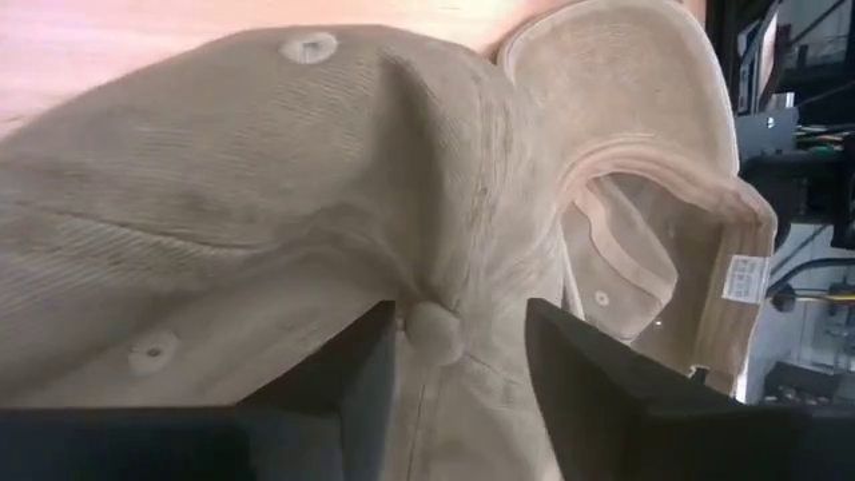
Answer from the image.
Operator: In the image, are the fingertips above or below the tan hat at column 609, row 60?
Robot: below
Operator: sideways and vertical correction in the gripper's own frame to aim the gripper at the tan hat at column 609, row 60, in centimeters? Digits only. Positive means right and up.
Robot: (9, 7)
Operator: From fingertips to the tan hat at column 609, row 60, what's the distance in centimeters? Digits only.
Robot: 18
